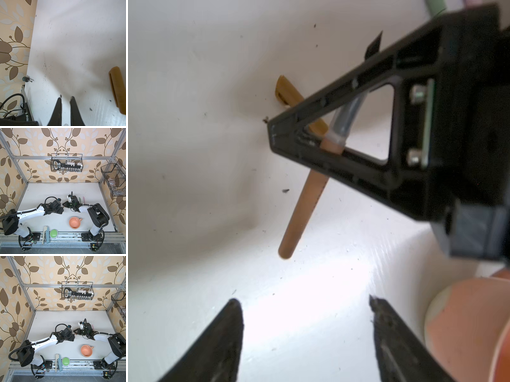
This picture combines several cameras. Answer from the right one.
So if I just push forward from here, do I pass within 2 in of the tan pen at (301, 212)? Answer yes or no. yes
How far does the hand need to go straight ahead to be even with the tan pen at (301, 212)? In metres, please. 0.044 m in the pointing direction.
